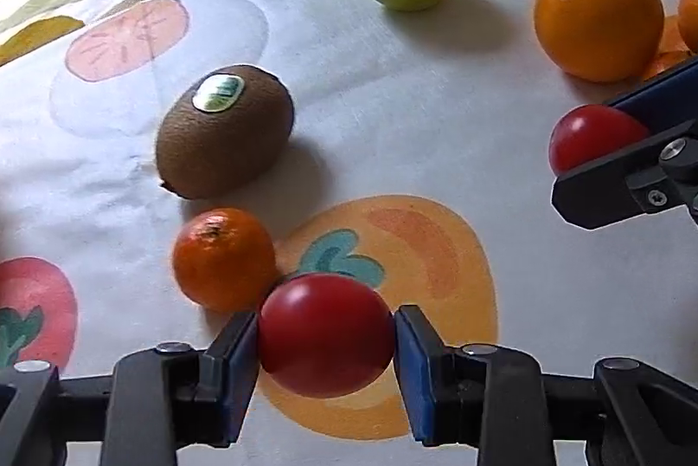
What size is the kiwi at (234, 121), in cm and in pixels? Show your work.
Real size ≈ 6.3 cm
Endpoints: (167, 189), (277, 79)
Size in the image = √((277 − 167)² + (189 − 79)²) = 156 px
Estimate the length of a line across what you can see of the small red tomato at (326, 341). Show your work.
Real size ≈ 2.9 cm
Endpoints: (326, 274), (326, 398)
Size in the image = 398 − 274 = 124 px
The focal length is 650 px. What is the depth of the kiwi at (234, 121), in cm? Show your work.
Distance = focal length × real size ÷ size in the image = 650 × 6.3 ÷ 156 = 26.2 cm
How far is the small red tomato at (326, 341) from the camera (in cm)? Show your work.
Distance = focal length × real size ÷ size in the image = 650 × 2.9 ÷ 124 = 15.2 cm
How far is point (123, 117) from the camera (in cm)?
31.9
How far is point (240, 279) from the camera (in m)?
0.216
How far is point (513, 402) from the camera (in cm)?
8.7
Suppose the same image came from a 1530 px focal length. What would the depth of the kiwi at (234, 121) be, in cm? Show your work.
Distance = focal length × real size ÷ size in the image = 1530 × 6.3 ÷ 156 = 61.8 cm
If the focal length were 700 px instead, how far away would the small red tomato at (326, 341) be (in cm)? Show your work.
Distance = focal length × real size ÷ size in the image = 700 × 2.9 ÷ 124 = 16.4 cm
